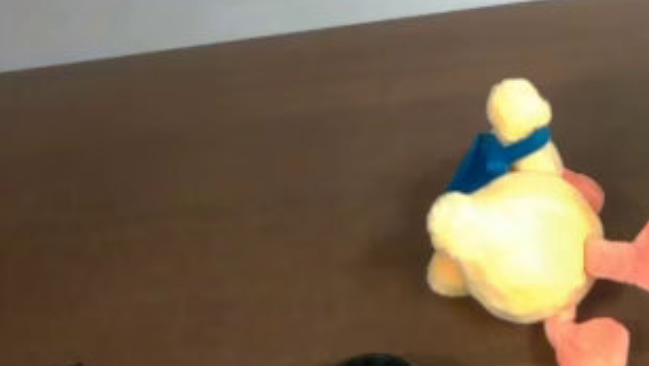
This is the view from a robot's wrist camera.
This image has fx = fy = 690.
What is the depth value of the point at [271, 320]? Roughly is fine. Write numbers in words.
Thirty-five centimetres
What is the depth value of the point at [362, 51]? Roughly is fine. Write numbers in words.
Fifty-eight centimetres
What is the depth value of the point at [231, 261]? Roughly is fine. Write numbers in words.
Forty centimetres
What is the depth value of the point at [248, 28]? Roughly is fine. Write numbers in words.
Sixty-five centimetres
What is the depth value of the point at [98, 108]? Roughly is fine. Write numbers in words.
Sixty-one centimetres
What is the depth value of the point at [387, 30]? Roughly is fine. Write numbers in words.
Sixty centimetres
Less than 20 centimetres between the lens and the point at [108, 225]? Yes or no?
No
